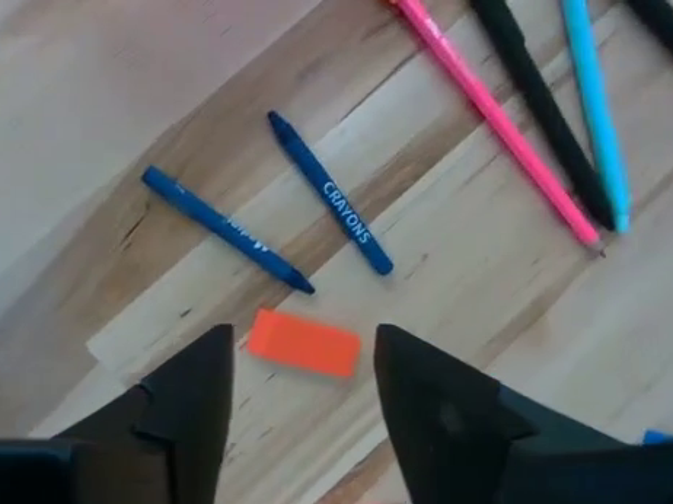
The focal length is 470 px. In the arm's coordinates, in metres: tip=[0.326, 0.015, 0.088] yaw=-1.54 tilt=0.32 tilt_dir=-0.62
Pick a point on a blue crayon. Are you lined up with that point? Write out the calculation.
Blue crayon: pixel (176, 195)
Spot straight below the gripper: (247, 287)
Offset right in the picture ≈ -0.031 m
Offset up in the picture ≈ 0.041 m
Picture right, in the arm's axes = (cos(yaw), sin(yaw)) = (cos(-1.54), sin(-1.54)) = (0.031, -1.000)
Picture up, in the arm's axes = (-sin(yaw), cos(yaw)) = (1.000, 0.031)
Move = offset right × picture right + offset up × picture up = -0.031 × (0.031, -1.000) + 0.041 × (1.000, 0.031) = (0.040, 0.032) m
New position = tip + move = (0.326, 0.015) + (0.040, 0.032) = (0.366, 0.047) m
Distance to move = √(0.040² + 0.032²) = 0.051 m
Lined up (within 0.02 m)? 0.051 ≥ 0.02, so no
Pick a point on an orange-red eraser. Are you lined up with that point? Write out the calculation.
Orange-red eraser: pixel (306, 344)
Spot straight below the gripper: (247, 287)
Offset right in the picture ≈ 0.027 m
Offset up in the picture ≈ -0.027 m
Picture right, in the arm's axes = (cos(yaw), sin(yaw)) = (cos(-1.54), sin(-1.54)) = (0.031, -1.000)
Picture up, in the arm's axes = (-sin(yaw), cos(yaw)) = (1.000, 0.031)
Move = offset right × picture right + offset up × picture up = 0.027 × (0.031, -1.000) + (-0.027) × (1.000, 0.031) = (-0.026, -0.028) m
New position = tip + move = (0.326, 0.015) + (-0.026, -0.028) = (0.300, -0.013) m
Distance to move = √((-0.026)² + (-0.028)²) = 0.038 m
Lined up (within 0.02 m)? 0.038 ≥ 0.02, so no
